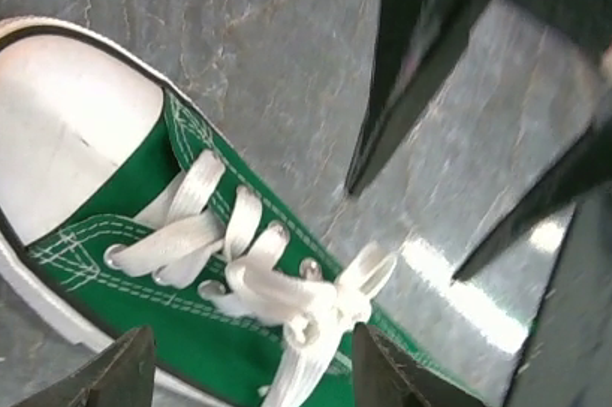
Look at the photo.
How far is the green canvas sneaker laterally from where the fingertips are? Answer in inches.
Left: 1.9 inches
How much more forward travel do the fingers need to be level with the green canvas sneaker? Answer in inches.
~2.2 inches
